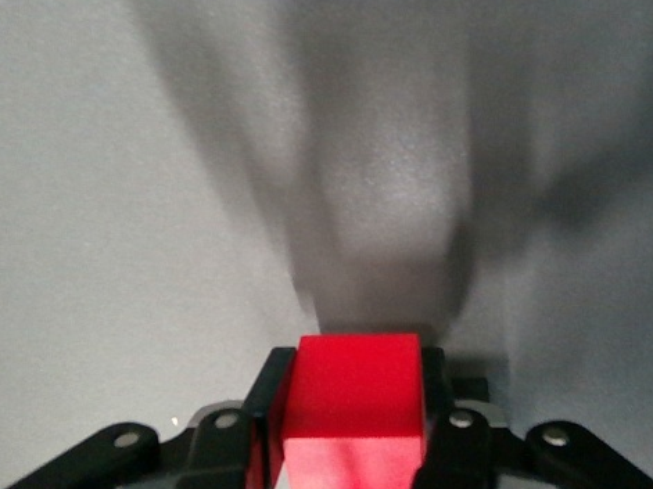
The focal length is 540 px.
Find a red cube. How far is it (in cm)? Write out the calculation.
Pixel: (354, 431)
Edge pixels: (283, 424), (423, 424)
Span in the image = 423 − 283 = 140 px
True span ≈ 3.4 cm
Depth = focal length × true span ÷ span in the image = 540 × 3.4 ÷ 140 = 13.1 cm
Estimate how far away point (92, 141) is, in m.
0.137
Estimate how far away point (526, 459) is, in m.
0.110
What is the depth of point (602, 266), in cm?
15.1
